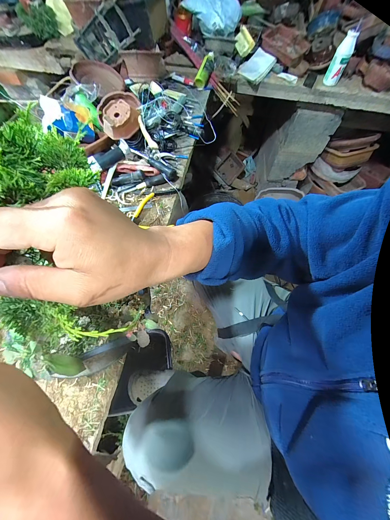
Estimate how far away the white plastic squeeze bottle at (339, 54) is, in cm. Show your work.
Endpoints: (355, 29), (327, 86)
Actual size ≈ 21.6 cm
Size in pixels = √((355 − 327)² + (86 − 29)²) = 64 px
Focal length ≈ 210 px
Depth = focal length × actual size / size in pixels = 210 × 21.6 / 64 = 70.9 cm
